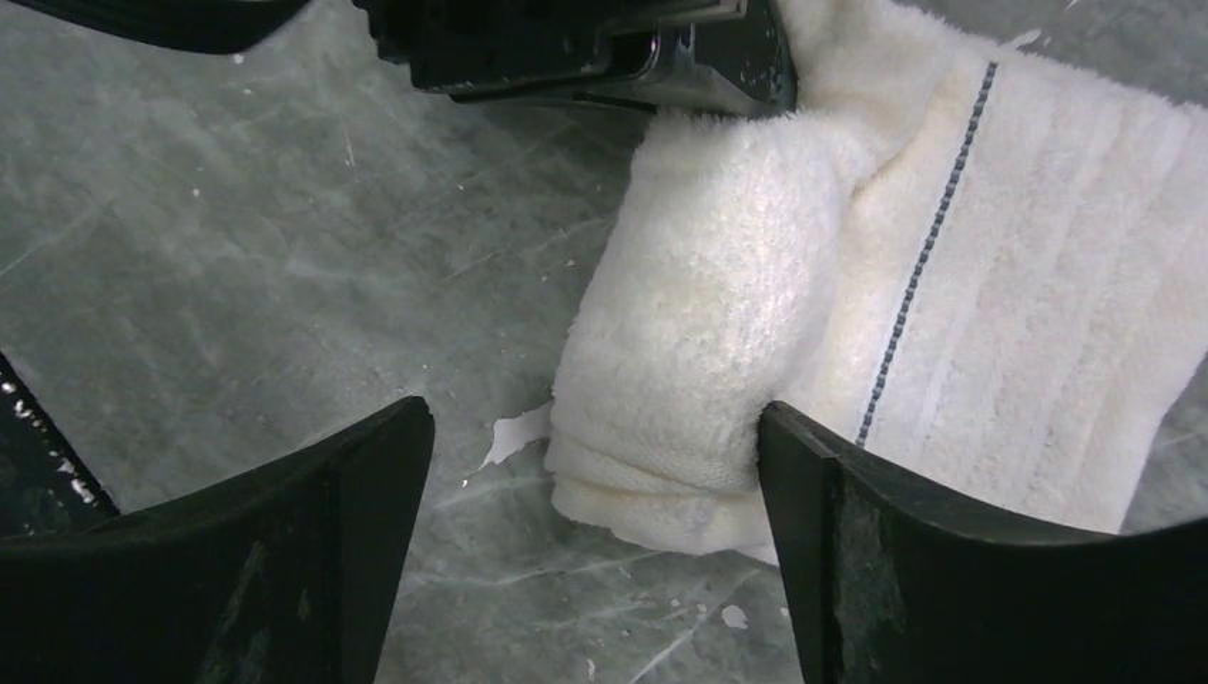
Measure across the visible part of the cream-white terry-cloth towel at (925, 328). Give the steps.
Actual span ≈ 14.8 cm
Edges: (618, 221), (1164, 412)
Apparent span = √((1164 − 618)² + (412 − 221)²) = 578 px
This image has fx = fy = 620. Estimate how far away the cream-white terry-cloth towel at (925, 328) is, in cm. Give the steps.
Distance from the camera = focal length × actual span ÷ apparent span = 620 × 14.8 ÷ 578 = 15.9 cm
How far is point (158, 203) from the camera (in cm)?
19.5
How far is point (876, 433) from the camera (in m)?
0.172
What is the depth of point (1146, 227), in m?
0.154
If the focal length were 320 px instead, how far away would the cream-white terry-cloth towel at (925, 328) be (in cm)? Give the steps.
Distance from the camera = focal length × actual span ÷ apparent span = 320 × 14.8 ÷ 578 = 8.2 cm
